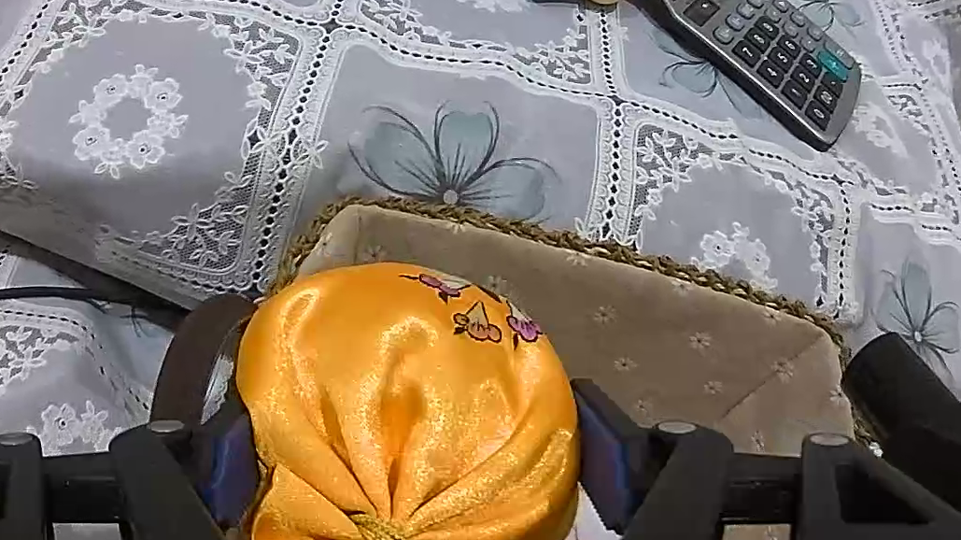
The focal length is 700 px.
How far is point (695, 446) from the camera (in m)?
0.092
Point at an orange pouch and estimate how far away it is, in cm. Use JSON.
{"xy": [407, 426], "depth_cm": 11.3}
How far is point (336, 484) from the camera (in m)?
0.105
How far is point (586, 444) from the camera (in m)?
0.117
